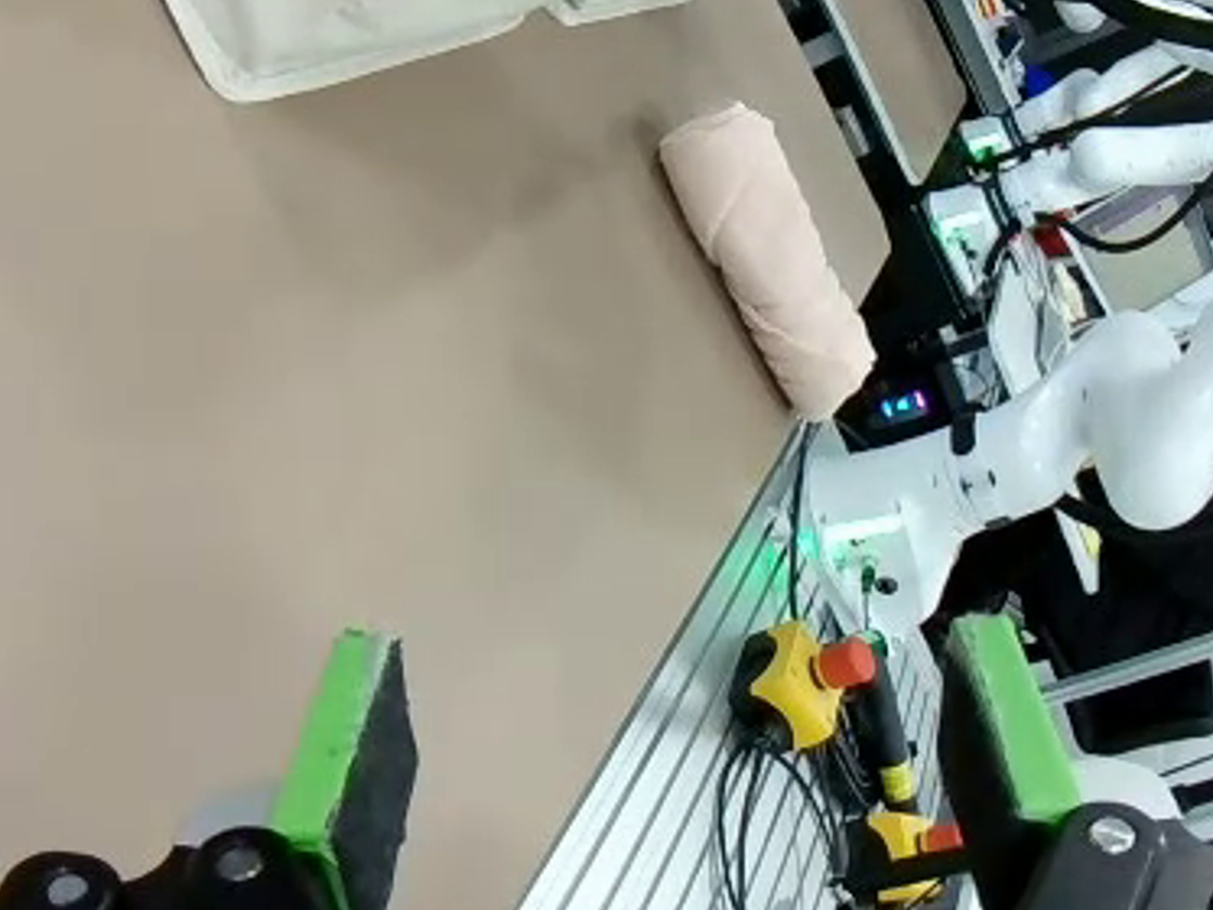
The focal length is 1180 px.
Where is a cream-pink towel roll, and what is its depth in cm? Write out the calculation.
Pixel: (733, 177)
Edges: (704, 119), (837, 408)
Size in pixels = √((837 - 704)² + (408 - 119)²) = 318 px
Real size ≈ 21.2 cm
Depth = focal length · real size / size in pixels = 1180 · 21.2 / 318 = 78.7 cm
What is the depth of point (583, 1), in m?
0.710
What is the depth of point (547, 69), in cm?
67.7
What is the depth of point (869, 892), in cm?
87.3
